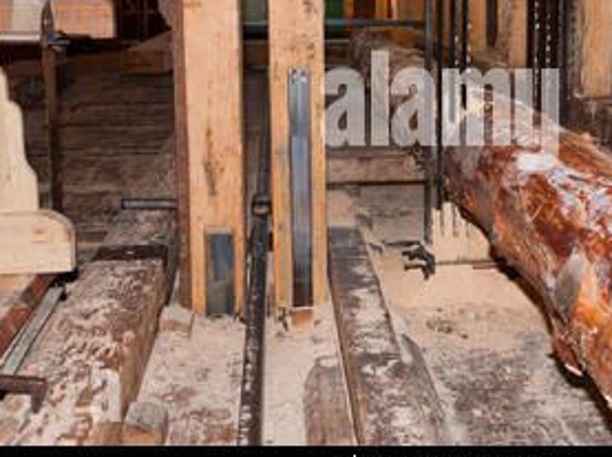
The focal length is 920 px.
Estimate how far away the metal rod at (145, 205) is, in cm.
311.3
